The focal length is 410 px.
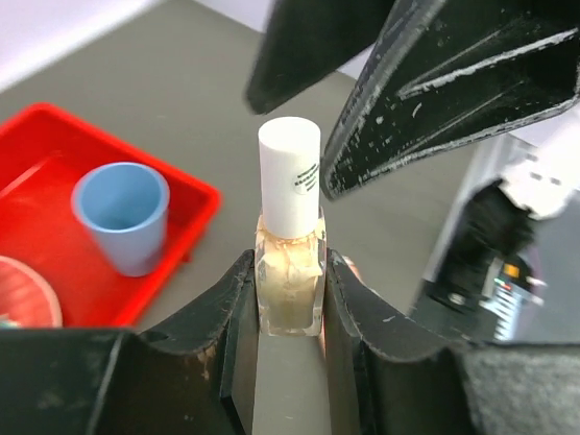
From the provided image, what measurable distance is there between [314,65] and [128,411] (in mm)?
164

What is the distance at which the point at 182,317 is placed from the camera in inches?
3.42

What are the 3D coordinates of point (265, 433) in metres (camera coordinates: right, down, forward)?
(-0.026, 0.228, 0.433)

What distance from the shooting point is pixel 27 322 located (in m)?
0.436

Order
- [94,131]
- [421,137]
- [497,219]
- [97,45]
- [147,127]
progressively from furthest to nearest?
[97,45]
[147,127]
[94,131]
[497,219]
[421,137]

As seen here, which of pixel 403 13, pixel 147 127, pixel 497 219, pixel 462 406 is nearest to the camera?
pixel 462 406

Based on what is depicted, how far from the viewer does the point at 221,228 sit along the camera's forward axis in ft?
1.840

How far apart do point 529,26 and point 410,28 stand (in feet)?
0.125

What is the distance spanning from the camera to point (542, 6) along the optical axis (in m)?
0.105

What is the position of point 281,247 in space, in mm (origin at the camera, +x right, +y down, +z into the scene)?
(-3, 8, 115)

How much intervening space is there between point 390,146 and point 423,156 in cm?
1.2

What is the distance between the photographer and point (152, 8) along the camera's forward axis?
82.2 centimetres

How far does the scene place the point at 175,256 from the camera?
44.4 cm

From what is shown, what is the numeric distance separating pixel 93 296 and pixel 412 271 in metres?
0.414

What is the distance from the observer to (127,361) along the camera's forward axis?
1.53 inches

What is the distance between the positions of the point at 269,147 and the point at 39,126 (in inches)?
21.88

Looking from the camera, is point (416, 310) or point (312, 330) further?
point (416, 310)

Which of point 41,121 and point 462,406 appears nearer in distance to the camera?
point 462,406

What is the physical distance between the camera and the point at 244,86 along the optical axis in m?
0.733

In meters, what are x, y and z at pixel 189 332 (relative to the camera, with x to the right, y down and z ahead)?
(-0.019, 0.022, 0.078)

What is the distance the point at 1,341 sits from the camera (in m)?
0.035

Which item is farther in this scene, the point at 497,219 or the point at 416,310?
the point at 416,310

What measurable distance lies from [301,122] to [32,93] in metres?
0.705
